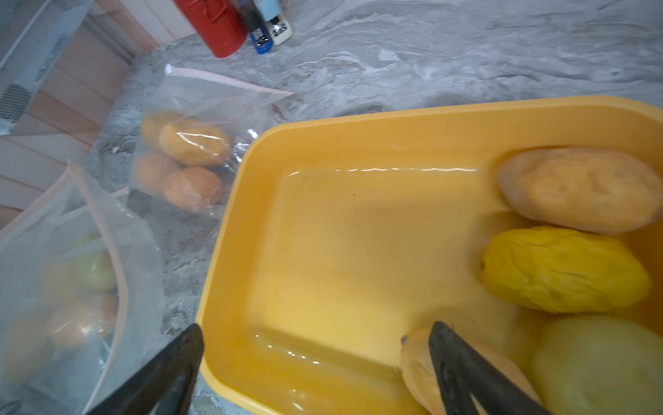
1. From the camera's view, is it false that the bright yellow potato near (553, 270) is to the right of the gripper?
no
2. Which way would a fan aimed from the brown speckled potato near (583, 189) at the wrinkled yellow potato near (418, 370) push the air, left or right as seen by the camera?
left
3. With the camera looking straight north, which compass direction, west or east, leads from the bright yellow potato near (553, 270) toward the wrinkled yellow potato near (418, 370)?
west
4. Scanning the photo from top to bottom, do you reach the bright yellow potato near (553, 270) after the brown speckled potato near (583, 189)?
yes
